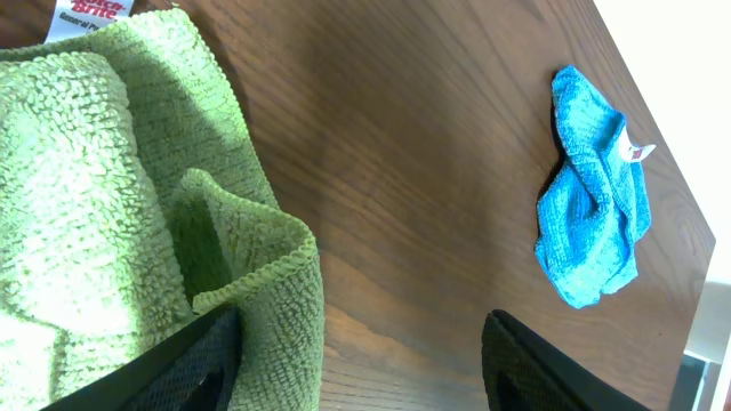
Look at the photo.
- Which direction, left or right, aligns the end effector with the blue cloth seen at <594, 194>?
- For the blue cloth seen at <594, 194>, it's right.
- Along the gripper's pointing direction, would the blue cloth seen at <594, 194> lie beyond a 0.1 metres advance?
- yes
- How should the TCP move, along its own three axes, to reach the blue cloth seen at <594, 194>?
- Go 0.178 metres to the right, 0.041 metres down and 0.191 metres forward.
